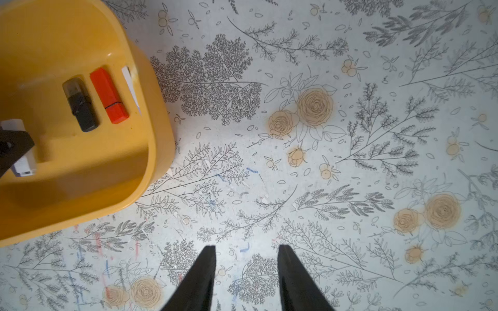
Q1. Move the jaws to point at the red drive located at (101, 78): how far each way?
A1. left 0.159 m; up 0.073 m

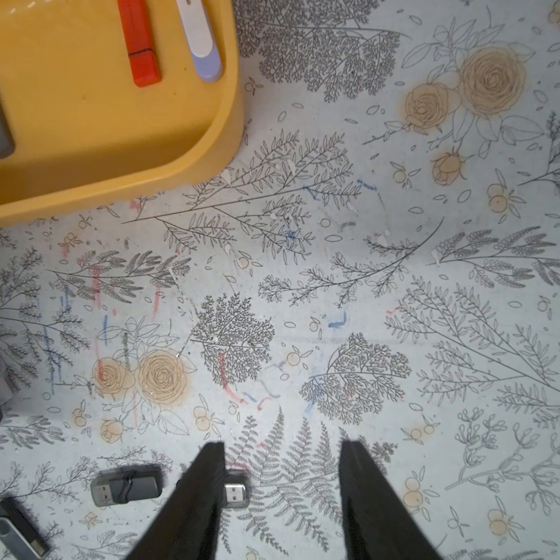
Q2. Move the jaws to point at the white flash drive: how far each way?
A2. left 0.049 m; up 0.116 m

